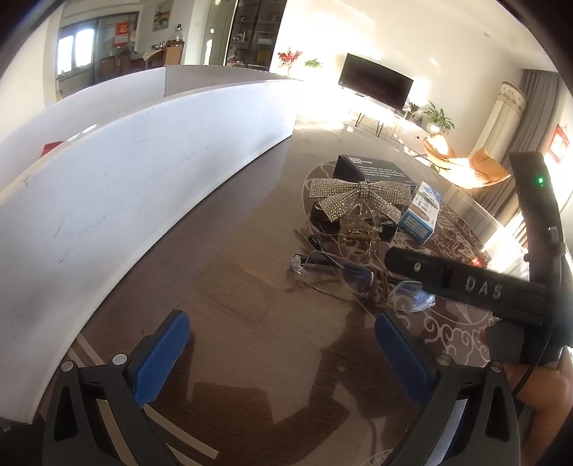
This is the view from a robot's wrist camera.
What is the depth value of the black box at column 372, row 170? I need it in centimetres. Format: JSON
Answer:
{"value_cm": 26.9}
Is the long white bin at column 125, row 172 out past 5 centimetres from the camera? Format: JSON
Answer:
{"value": true}
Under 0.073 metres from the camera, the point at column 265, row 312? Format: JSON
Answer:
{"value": false}
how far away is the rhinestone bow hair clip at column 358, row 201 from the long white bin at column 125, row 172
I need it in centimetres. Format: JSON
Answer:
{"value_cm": 18.4}
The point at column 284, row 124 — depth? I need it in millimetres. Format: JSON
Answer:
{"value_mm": 322}
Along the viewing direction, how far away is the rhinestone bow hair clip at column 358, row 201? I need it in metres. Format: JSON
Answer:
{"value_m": 0.188}
